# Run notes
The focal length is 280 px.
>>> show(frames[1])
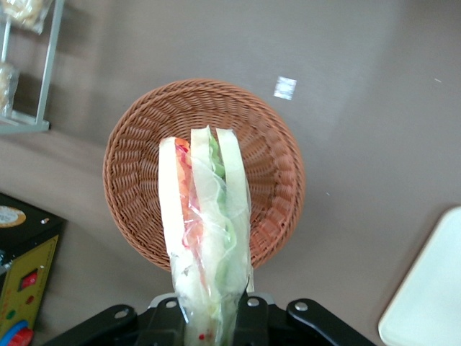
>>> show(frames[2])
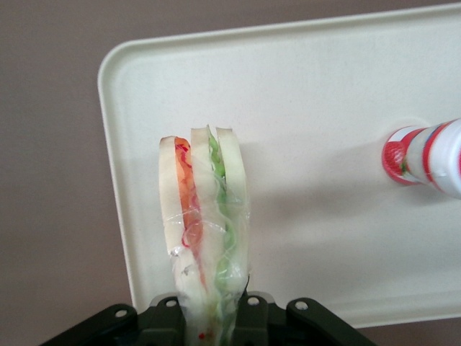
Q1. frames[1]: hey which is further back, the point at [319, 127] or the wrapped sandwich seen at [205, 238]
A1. The point at [319, 127].

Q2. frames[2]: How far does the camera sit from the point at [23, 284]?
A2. ~25.6 centimeters.

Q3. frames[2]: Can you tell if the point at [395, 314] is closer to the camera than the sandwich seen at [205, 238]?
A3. No.

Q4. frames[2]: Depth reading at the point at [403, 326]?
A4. ~26.1 centimeters.

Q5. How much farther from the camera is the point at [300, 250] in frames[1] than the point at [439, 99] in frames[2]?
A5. 22.6 centimeters.

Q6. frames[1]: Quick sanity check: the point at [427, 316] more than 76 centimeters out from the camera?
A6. No.

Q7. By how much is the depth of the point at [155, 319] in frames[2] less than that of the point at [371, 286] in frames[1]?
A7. 36.1 centimeters.

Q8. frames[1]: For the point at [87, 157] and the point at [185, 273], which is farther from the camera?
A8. The point at [87, 157].

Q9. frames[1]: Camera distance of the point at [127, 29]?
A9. ~42.3 centimeters.

